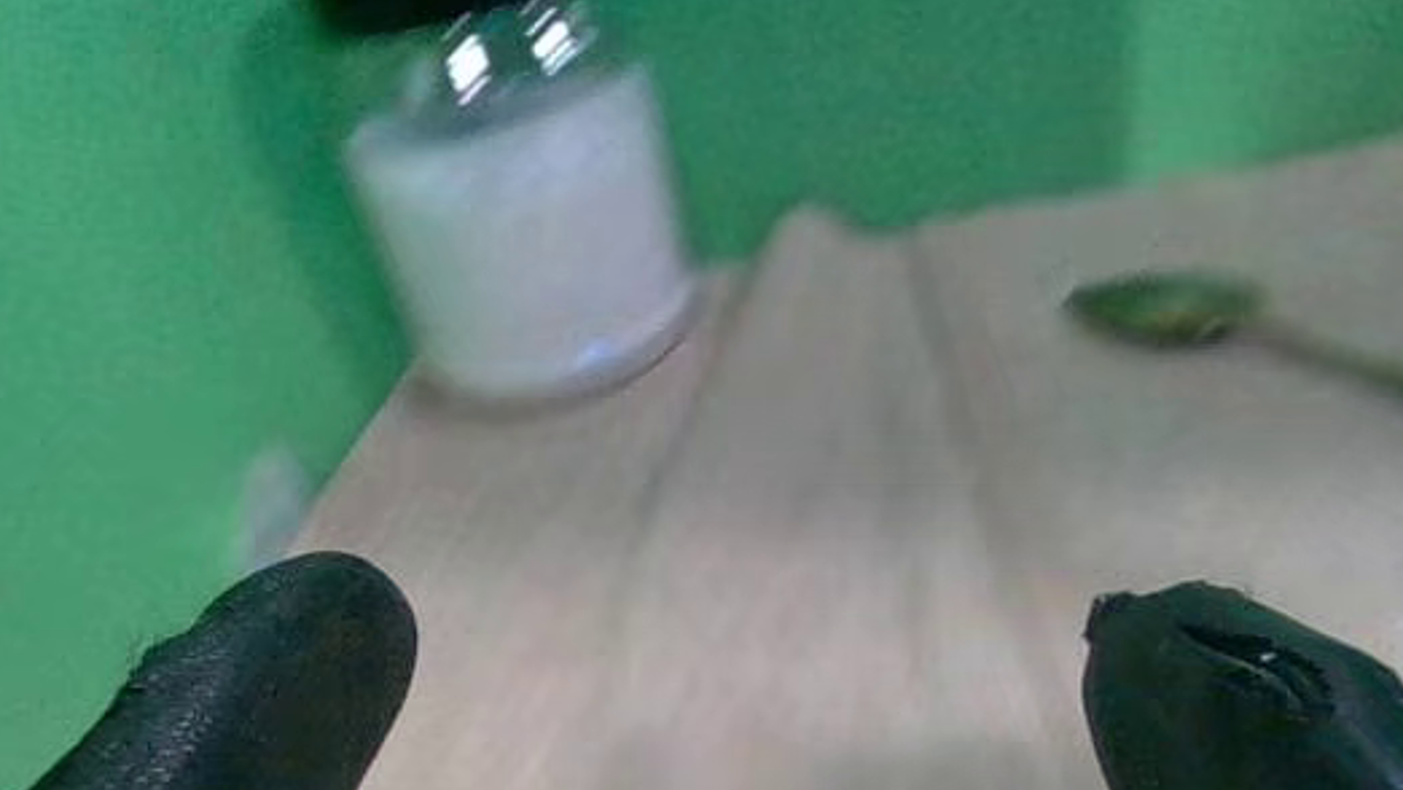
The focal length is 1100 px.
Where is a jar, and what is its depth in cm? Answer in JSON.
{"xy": [509, 170], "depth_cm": 34.5}
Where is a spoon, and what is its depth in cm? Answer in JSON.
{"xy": [1159, 310], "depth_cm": 34.1}
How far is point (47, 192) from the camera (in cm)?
27.7
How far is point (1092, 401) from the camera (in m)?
0.315
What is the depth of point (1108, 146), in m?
0.410
